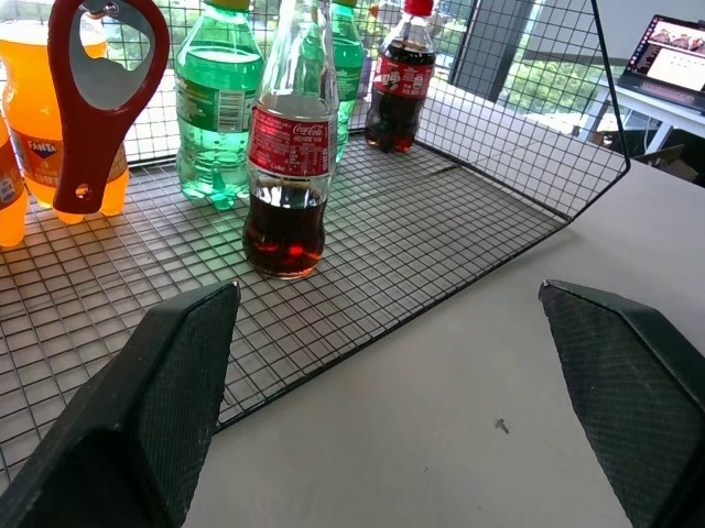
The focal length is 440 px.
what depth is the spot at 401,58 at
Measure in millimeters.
About 432 mm
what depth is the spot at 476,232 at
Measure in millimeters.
About 384 mm
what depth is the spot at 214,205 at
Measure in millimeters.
About 338 mm
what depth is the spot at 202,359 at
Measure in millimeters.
About 78 mm
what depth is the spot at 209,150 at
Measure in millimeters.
About 307 mm
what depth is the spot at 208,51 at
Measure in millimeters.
About 272 mm
